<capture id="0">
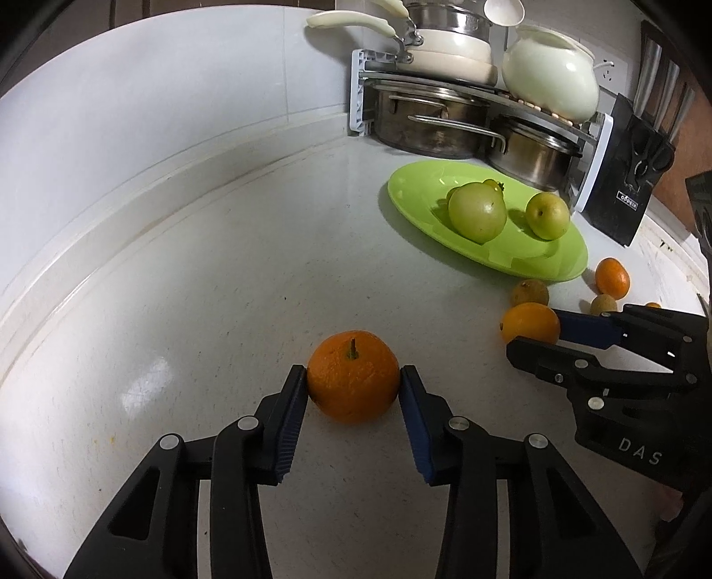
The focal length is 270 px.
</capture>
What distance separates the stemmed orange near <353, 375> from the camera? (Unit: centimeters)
10.0
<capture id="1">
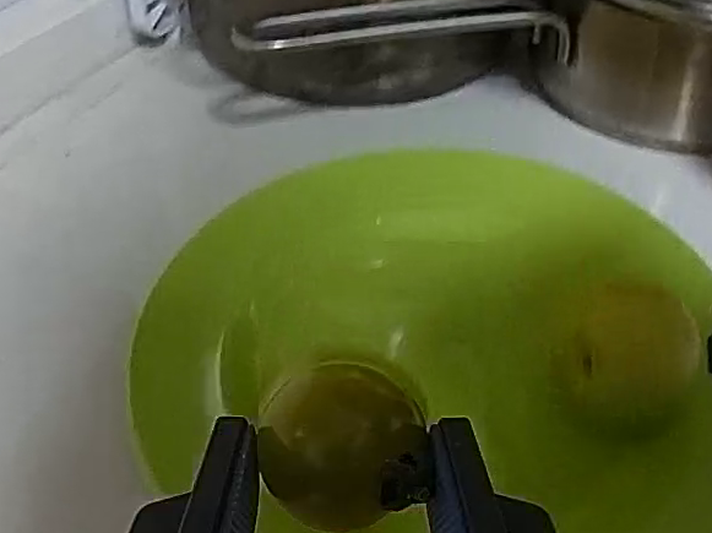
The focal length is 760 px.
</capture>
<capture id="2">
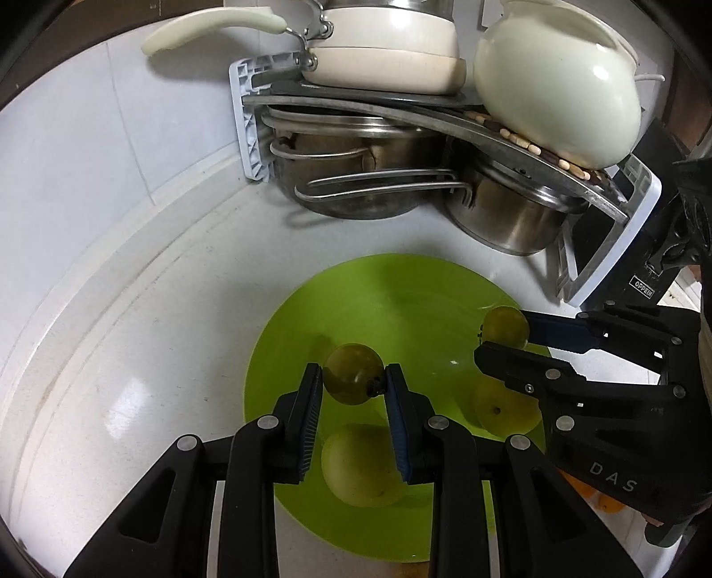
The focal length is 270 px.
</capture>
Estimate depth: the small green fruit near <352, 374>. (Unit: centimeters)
11.1
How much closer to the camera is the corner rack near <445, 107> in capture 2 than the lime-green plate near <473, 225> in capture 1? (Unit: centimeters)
13.5
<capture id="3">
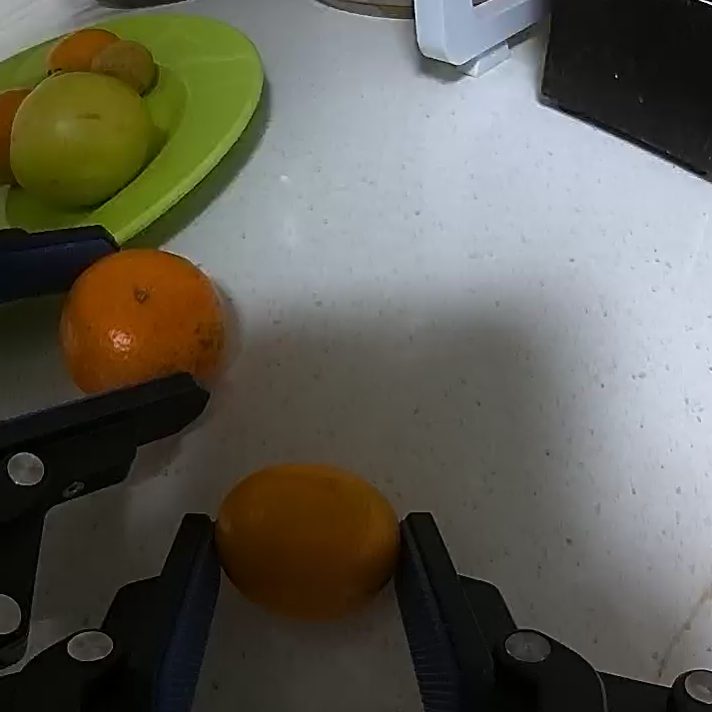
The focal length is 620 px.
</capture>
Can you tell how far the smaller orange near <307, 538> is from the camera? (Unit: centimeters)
10.3
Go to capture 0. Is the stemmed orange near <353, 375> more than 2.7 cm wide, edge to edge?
Yep.
